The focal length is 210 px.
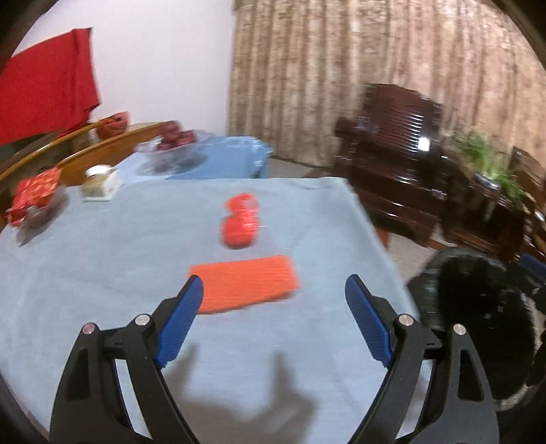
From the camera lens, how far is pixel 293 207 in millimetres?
409

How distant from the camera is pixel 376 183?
3.782 ft

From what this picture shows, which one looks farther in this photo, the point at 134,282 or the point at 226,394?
the point at 134,282

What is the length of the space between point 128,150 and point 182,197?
3.352ft

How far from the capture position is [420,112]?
1.24m

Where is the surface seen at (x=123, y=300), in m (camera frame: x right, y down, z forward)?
(-0.201, 0.101, 0.212)

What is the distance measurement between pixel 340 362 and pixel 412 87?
204.4 centimetres

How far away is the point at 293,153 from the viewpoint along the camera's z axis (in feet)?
7.24

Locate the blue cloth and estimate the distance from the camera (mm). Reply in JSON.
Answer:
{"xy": [102, 273], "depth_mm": 239}

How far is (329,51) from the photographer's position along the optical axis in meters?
1.47

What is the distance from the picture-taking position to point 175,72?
1.39 meters

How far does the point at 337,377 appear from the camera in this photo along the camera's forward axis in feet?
0.53

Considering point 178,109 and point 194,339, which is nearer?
point 194,339

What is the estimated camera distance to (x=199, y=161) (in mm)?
647

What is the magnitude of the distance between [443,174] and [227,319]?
135.5 cm

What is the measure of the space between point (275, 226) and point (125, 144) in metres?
1.23

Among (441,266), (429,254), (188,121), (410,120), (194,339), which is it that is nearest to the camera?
(194,339)

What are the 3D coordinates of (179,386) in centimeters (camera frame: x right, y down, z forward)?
(-9.2, 15.7, 14.3)
